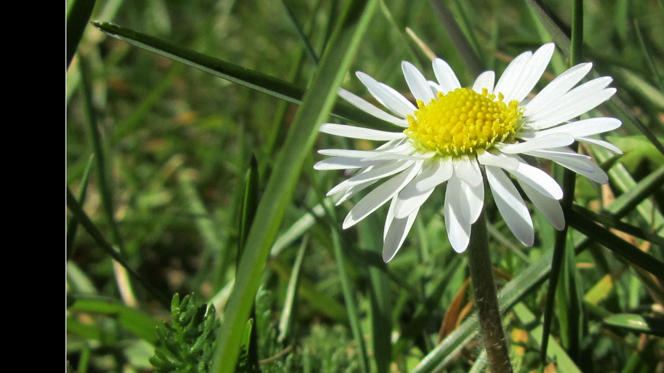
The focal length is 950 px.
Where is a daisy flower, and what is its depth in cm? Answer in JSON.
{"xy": [471, 146], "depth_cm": 7.0}
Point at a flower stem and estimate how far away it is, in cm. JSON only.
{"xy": [498, 340], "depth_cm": 7.2}
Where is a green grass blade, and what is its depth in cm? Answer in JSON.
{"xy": [286, 182], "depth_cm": 5.6}
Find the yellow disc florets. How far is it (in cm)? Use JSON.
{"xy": [462, 122], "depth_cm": 7.0}
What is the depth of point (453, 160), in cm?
7.0
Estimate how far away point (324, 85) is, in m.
0.06
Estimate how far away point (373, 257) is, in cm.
9.7
